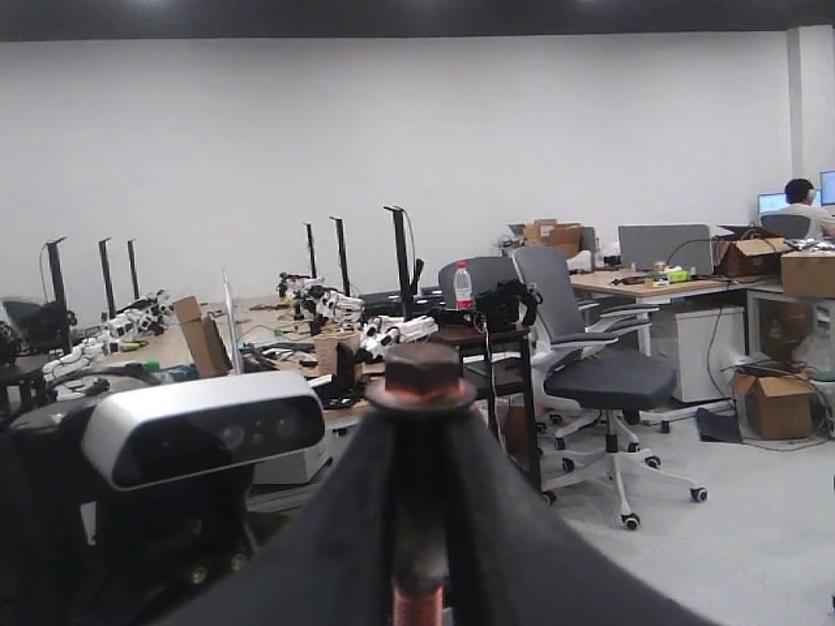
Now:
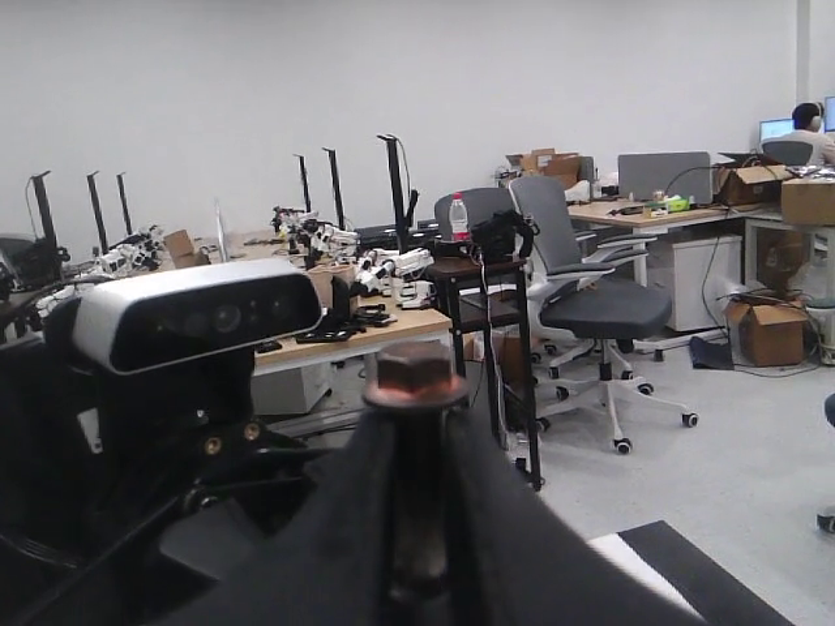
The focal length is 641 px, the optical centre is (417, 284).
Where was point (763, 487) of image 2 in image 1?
[776, 566]
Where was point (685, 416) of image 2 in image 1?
[694, 491]
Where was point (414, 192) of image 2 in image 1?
[419, 261]
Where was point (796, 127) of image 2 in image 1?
[790, 201]
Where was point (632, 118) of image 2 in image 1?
[631, 190]
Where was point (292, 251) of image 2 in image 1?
[298, 316]
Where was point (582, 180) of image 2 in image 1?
[584, 250]
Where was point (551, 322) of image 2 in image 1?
[555, 392]
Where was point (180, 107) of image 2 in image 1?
[193, 176]
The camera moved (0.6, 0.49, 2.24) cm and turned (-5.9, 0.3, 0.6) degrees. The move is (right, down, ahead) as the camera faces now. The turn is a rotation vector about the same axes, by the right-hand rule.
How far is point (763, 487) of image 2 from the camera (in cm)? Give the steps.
Same point in image 1: (776, 566)
Lens distortion: small
With the camera's turn undone = (776, 566) rotated by (5.9, -0.3, -0.6) degrees = (761, 486)
Disparity in x = 761 - 763 = -2 px, too small to triangulate
Estimated depth ≈ 216.3 cm
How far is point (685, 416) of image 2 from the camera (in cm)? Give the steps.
Same point in image 1: (694, 491)
Lens distortion: small
With the camera's turn undone = (694, 491) rotated by (5.9, -0.3, -0.6) degrees = (684, 417)
Disparity in x = 684 - 685 = -1 px, too small to triangulate
Estimated depth ≈ 268.6 cm
